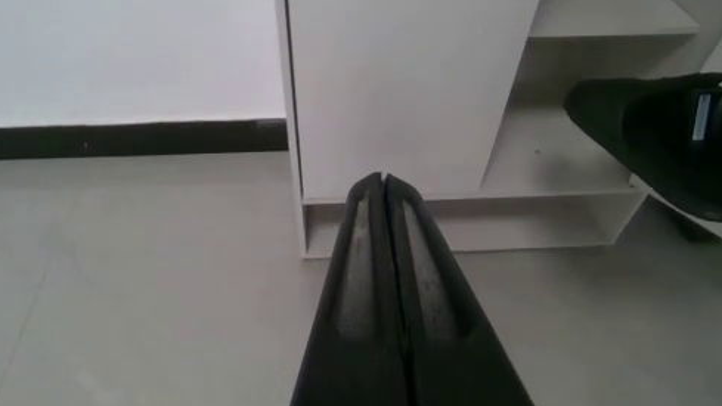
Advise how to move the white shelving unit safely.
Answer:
Lift it, don't drag it.
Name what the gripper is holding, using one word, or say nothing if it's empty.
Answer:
Nothing
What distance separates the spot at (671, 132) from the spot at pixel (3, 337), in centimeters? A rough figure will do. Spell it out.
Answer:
seventy-six centimetres
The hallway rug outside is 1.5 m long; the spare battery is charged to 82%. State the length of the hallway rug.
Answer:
The hallway rug is 1.5 m long.
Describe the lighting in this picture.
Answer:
The lighting is dim and rather flat, with soft shadows.
